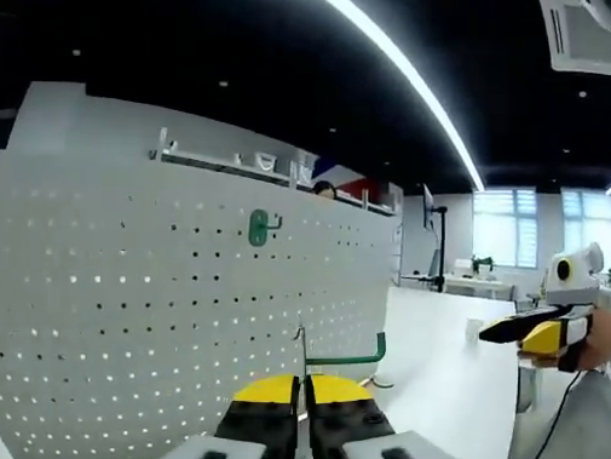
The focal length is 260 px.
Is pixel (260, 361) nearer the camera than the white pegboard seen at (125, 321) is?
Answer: no
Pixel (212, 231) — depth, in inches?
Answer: 10.3 in
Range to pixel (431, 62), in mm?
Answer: 1944 mm
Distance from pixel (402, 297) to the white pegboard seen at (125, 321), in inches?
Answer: 66.1 in
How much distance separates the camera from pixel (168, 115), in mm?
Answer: 2457 mm
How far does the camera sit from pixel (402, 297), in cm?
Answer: 160.2 cm
